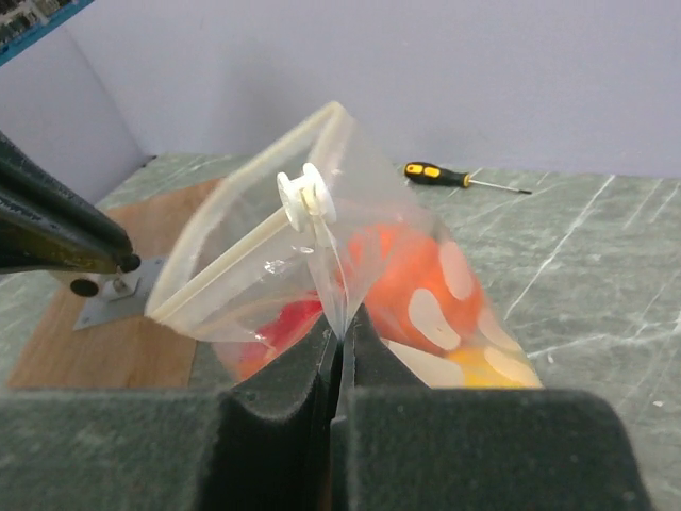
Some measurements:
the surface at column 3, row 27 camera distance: 34.6 cm
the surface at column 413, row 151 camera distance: 61.7 cm
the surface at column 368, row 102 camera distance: 60.3 cm
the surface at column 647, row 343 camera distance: 34.4 cm
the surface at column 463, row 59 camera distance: 50.1 cm
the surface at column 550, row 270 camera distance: 42.4 cm
